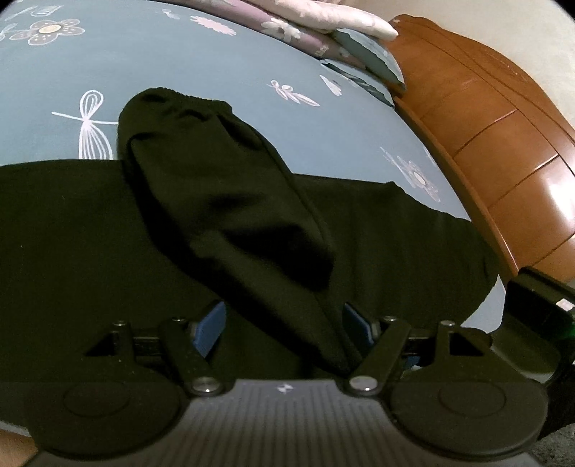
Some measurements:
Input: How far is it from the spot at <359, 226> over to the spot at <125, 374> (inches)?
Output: 11.7 inches
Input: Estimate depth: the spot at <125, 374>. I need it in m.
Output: 0.056 metres.
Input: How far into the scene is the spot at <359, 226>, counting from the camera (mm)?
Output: 316 millimetres from the camera.
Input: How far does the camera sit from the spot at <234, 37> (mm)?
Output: The spot at <234, 37> sits about 565 millimetres away.
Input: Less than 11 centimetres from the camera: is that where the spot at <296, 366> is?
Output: nope
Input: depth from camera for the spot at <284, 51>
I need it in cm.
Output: Estimated at 70.9 centimetres.
